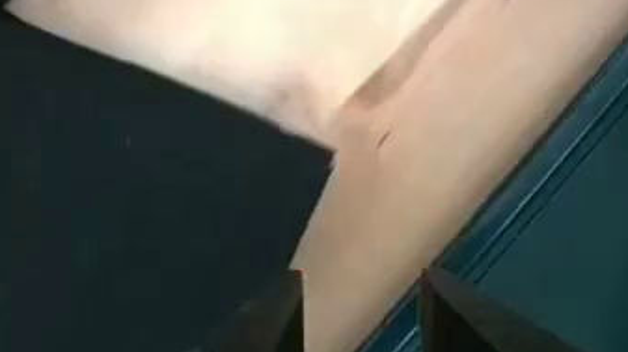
[request] Figure out whether the flat black rectangle @ (69,244) lies left or right of the hand. Tell me briefly.
[reply] From what I can see, left.
[request] how far ahead of the gripper tips is the flat black rectangle @ (69,244) along its axis
Report lengths in centimeters. Tell me briefly.
[reply] Around 8 cm to go.
